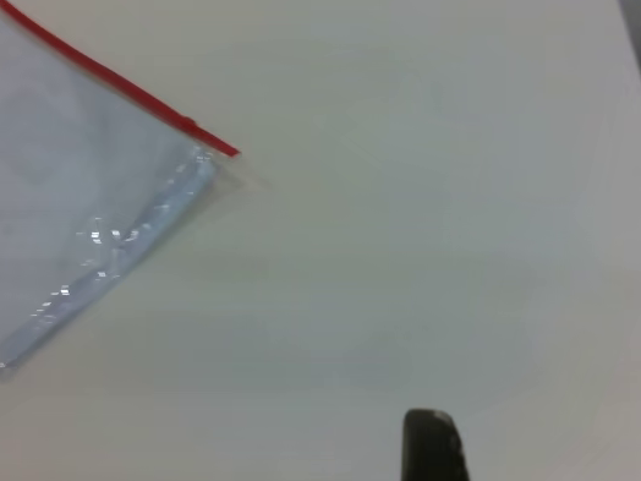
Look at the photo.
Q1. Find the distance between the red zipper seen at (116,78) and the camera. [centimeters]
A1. 64.3 centimeters

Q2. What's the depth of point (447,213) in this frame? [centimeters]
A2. 57.9 centimeters

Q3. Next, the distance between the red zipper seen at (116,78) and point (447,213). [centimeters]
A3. 30.4 centimeters

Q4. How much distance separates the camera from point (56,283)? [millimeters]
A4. 539 millimeters

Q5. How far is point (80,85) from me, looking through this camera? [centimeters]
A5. 64.2 centimeters

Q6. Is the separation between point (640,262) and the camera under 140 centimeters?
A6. Yes

